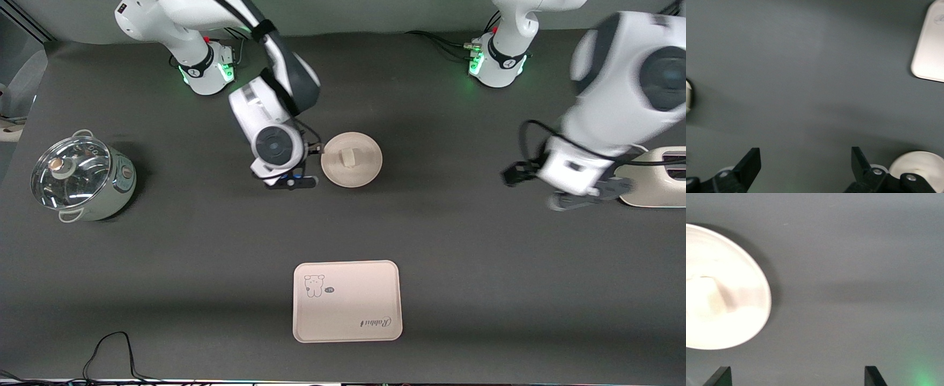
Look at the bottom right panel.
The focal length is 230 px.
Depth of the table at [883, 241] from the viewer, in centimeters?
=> 30.0 centimeters
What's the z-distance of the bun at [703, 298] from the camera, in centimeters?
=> 28.2 centimeters
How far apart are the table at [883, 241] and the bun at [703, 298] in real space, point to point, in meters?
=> 0.243 meters
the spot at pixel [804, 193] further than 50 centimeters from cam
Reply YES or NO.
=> NO
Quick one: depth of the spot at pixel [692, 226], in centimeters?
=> 24.3 centimeters
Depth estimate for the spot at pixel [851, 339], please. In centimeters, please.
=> 39.2 centimeters
